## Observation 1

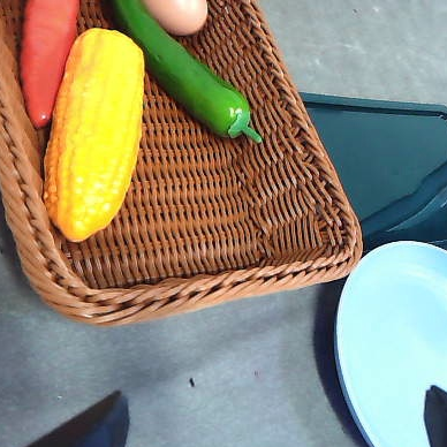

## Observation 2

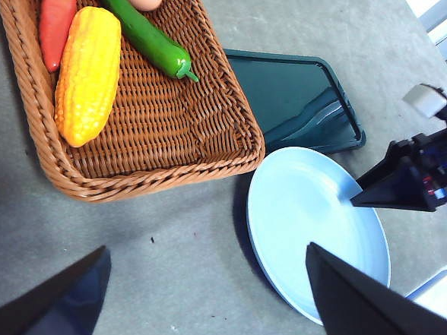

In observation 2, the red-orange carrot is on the left.
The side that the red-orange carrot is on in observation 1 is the left.
